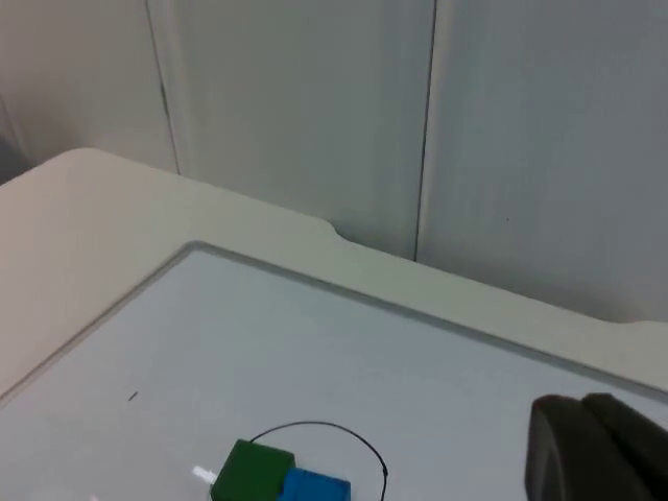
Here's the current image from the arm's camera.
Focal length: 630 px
Tell me how far into the scene the spot at (159, 142) sits, measured from the camera. (Unit: meters)

Approx. 0.93 m

Estimate depth: the spot at (631, 15). (Unit: meters)

Approx. 0.53 m

checking depth order, the spot at (133, 161) or the spot at (247, 430) nearer the camera?

The spot at (247, 430)

distance the spot at (421, 266) and the spot at (43, 24)
(Unit: meters)

Approx. 0.63 m

The spot at (43, 24) vs the spot at (421, 266), which is nearer the lens?

The spot at (421, 266)

